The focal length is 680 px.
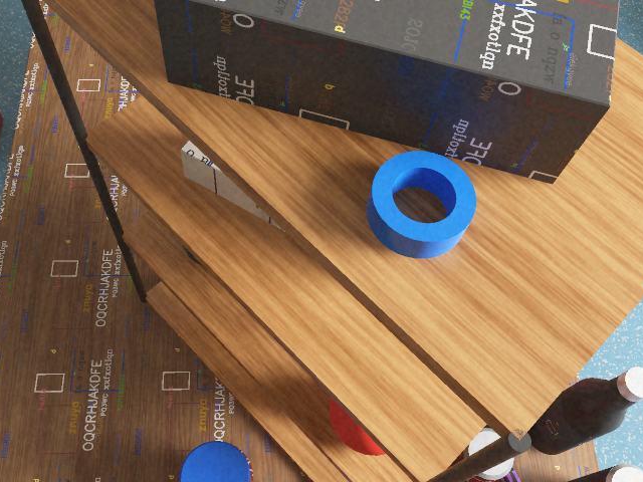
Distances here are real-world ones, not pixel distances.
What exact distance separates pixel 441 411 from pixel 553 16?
11.08 inches

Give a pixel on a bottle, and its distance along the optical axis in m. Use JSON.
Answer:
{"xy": [590, 410], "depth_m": 0.725}

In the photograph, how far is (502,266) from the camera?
1.135ft

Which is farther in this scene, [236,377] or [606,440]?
[606,440]

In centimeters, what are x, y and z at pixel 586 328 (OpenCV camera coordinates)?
(12.8, 4.2, 33.5)

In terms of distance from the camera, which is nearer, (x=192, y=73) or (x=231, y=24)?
(x=231, y=24)

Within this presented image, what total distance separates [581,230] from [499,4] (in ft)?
0.40

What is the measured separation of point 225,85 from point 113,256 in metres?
0.61

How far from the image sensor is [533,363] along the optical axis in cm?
32.4

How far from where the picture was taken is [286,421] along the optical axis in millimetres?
834

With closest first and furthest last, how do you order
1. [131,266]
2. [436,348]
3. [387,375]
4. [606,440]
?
[436,348] → [387,375] → [131,266] → [606,440]

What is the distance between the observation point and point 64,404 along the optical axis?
0.83m

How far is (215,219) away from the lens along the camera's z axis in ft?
1.79

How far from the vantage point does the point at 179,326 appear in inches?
34.46

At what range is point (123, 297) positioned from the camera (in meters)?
0.90

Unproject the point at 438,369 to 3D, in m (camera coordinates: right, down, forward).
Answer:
(0.055, 0.060, 0.324)

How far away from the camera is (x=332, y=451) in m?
0.65

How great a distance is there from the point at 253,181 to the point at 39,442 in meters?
0.61
